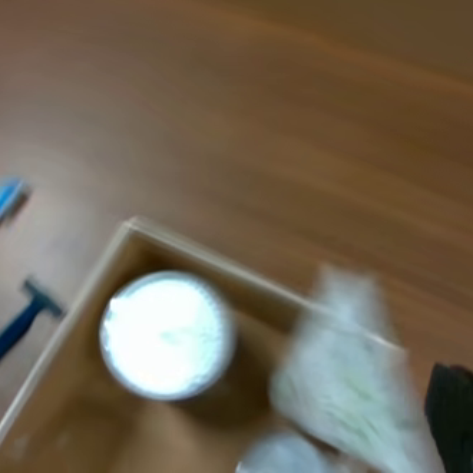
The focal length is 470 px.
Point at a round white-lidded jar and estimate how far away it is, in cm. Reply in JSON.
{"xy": [168, 331], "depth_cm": 29.8}
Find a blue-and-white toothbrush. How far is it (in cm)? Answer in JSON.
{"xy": [12, 192], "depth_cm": 43.5}
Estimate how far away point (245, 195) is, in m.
0.43
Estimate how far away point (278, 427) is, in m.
0.35
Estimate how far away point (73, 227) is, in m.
0.42
